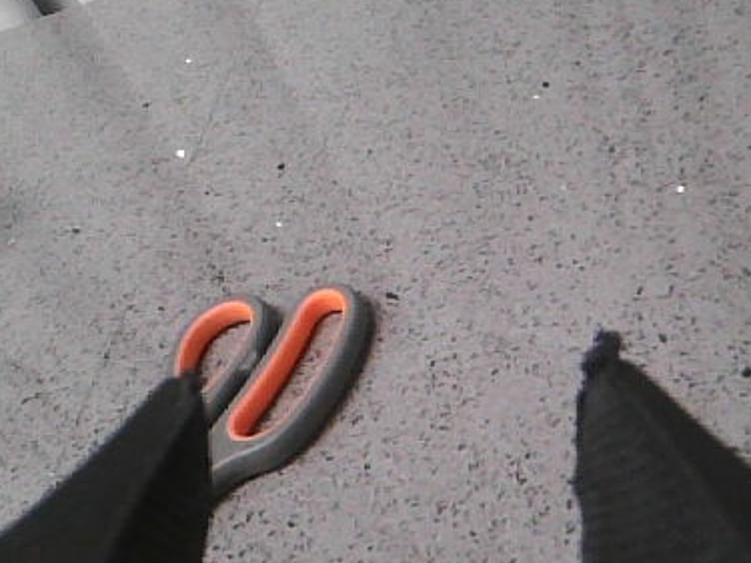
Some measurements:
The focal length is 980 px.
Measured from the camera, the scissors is 12.9 inches away.
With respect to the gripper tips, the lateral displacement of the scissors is 2.0 inches to the left.
